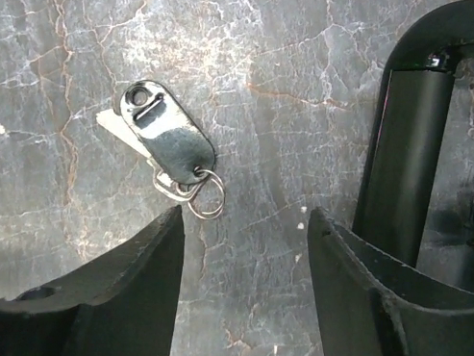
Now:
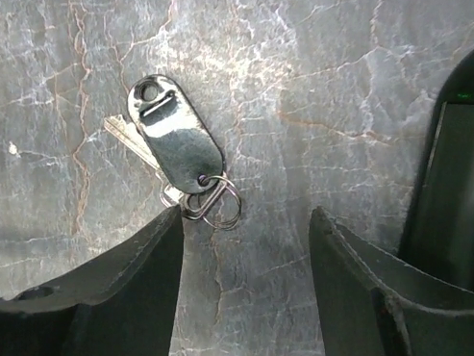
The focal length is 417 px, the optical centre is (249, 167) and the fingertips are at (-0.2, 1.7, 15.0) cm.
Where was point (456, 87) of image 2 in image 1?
[400, 57]
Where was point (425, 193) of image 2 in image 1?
[378, 152]
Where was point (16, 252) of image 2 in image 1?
[11, 226]
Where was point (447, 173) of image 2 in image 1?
[395, 133]
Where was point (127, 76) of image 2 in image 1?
[108, 57]
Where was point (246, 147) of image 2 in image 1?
[221, 117]
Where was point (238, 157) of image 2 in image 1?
[215, 126]
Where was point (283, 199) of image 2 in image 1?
[256, 162]
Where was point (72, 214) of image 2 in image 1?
[63, 186]
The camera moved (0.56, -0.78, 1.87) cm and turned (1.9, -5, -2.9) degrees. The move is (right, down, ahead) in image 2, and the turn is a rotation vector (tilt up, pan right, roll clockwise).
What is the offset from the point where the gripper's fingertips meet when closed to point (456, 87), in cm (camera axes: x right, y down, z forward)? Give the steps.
Same point in image 1: (400, 57)
Lens distortion: small
With the camera's turn undone = (400, 57) rotated by (-1.9, 5, 2.9) degrees = (446, 77)
Disparity in x = 446 - 456 = -10 px
Pixels from centre = 446 - 249 = 197 px
Depth = (focal length · move right - pixels from centre · move ahead) / disparity = (417 · 0.56 - 197 · 1.87) / (-10) = (233.52 - 368.39) / (-10) = -134.87 / (-10) = 13.5 cm
Right of the camera = (x - centre x) · depth / focal length = (456 - 249) · 13.5 / 417 = 6.7 cm
Down from the camera = (y - centre y) · depth / focal length = (87 - 167) · 13.5 / 417 = -2.6 cm
From the fingertips = (right, down, depth) - fingertips = (6.7, -2.6, 13.5) - (-0.2, 1.7, 15.0) = (6.9, -4.3, -1.5) cm
Would the fingertips close on that exact spot? no
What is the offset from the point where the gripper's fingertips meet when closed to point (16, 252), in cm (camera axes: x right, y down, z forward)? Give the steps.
Same point in image 1: (11, 226)
Lens distortion: small
With the camera's turn undone = (11, 226) rotated by (-1.9, 5, 2.9) degrees = (53, 226)
Disparity in x = 53 - 16 = 37 px
Pixels from centre = 53 - 249 = -196 px
Depth = (focal length · move right - pixels from centre · move ahead) / disparity = (417 · 0.56 - (-196) · 1.87) / 37 = (233.52 - (-366.52)) / 37 = 600.04 / 37 = 16.2 cm
Right of the camera = (x - centre x) · depth / focal length = (16 - 249) · 16.2 / 417 = -9.1 cm
Down from the camera = (y - centre y) · depth / focal length = (252 - 167) · 16.2 / 417 = 3.3 cm
From the fingertips = (right, down, depth) - fingertips = (-9.1, 3.3, 16.2) - (-0.2, 1.7, 15.0) = (-8.9, 1.6, 1.2) cm
Would the fingertips close on that exact spot? no
